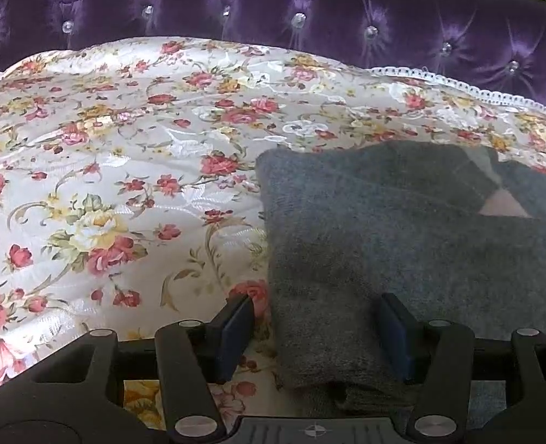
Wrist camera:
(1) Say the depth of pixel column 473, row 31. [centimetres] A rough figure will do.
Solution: Depth: 42 centimetres.
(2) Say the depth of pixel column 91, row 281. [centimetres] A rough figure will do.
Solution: Depth: 16 centimetres.
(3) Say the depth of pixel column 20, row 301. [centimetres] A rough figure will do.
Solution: Depth: 14 centimetres.
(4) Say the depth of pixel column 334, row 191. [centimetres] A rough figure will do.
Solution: Depth: 19 centimetres.
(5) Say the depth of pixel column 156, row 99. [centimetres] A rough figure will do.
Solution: Depth: 31 centimetres.
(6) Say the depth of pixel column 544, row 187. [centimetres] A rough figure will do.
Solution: Depth: 25 centimetres.
